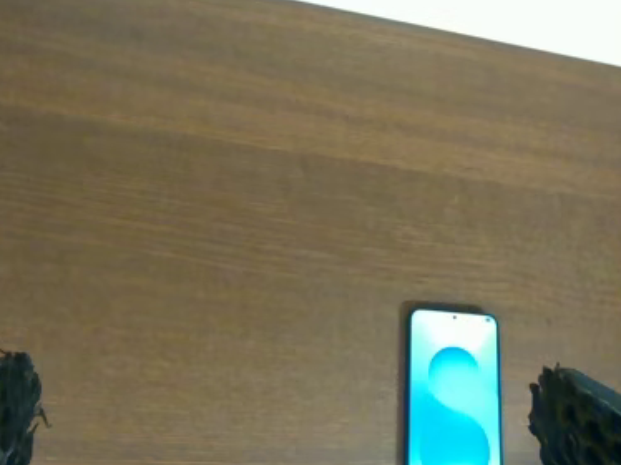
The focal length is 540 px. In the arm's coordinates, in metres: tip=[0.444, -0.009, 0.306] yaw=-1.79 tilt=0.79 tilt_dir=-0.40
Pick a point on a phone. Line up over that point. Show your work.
Phone: at (452, 455)
Going straight down, the gripper lands at: (217, 383)
Error right in the picture ≈ 0.177 m
Error up in the picture ≈ -0.052 m
Picture right, in the arm's axes = (cos(yaw), sin(yaw)) = (cos(-1.79), sin(-1.79)) = (-0.217, -0.976)
Picture up, in the arm's axes = (-sin(yaw), cos(yaw)) = (0.976, -0.217)
Move = error right × picture right + error up × picture up = 0.177 × (-0.217, -0.976) + (-0.052) × (0.976, -0.217) = (-0.089, -0.161) m
New position = tip + move = (0.444, -0.009) + (-0.089, -0.161) = (0.355, -0.170) m
Length of the move = √((-0.089)² + (-0.161)²) = 0.184 m
Already lined up (within 0.02 m)? 0.184 ≥ 0.02, so no
